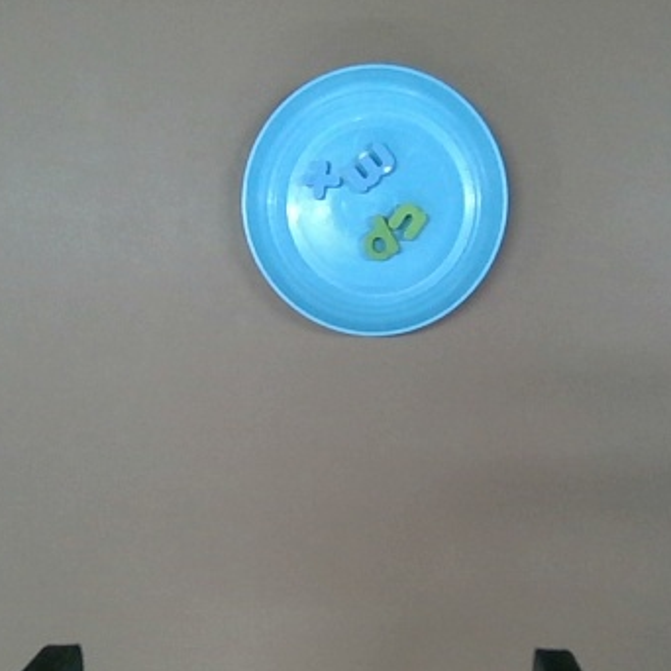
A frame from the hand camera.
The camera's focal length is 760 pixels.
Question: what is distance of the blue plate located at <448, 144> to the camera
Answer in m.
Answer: about 0.575 m

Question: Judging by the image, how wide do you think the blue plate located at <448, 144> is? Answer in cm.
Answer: about 19.9 cm

